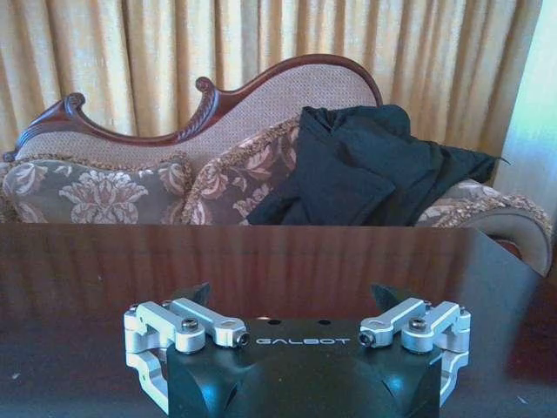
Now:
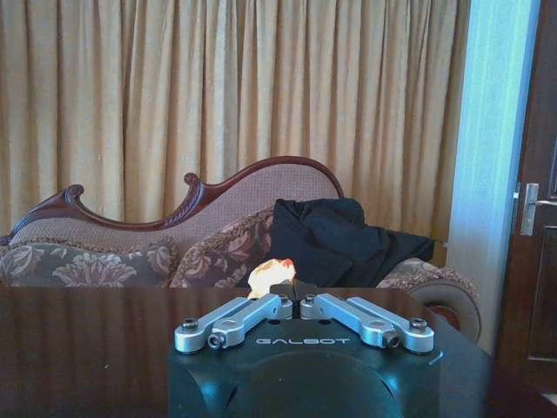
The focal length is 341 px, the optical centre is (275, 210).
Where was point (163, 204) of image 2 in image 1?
[177, 116]
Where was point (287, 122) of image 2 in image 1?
[317, 12]
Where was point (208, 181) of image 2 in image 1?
[225, 88]
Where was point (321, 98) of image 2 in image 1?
out of view
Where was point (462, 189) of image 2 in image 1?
[530, 95]
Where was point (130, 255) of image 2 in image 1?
[140, 173]
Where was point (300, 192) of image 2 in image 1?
[332, 99]
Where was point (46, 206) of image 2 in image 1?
[47, 119]
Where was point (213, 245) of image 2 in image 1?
[230, 161]
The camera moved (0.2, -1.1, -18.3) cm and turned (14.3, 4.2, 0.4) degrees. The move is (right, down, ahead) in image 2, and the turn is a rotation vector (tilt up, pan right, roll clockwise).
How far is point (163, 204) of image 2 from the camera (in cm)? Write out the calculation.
In image 1: (177, 116)
Lens distortion: small
Without the rotation = (177, 116) rotated by (-14.3, -4.2, -0.4) degrees = (153, 203)
Disparity in x = 153 - 163 = -10 px
Pixels from centre = 153 - 275 = -122 px
Depth = (focal length * move right - pixels from centre * move ahead) / disparity = (341 * 0.2 - (-122) * (-18.3)) / (-10) = (68.2 - 2232.6) / (-10) = -2164.4 / (-10) = 216.4 cm
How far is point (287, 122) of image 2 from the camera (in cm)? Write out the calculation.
In image 1: (317, 12)
Lens distortion: small
Without the rotation = (317, 12) rotated by (-14.3, -4.2, -0.4) degrees = (288, 114)
Disparity in y = 114 - 122 = -8 px, too small to triangulate
Depth ≈ 226.1 cm
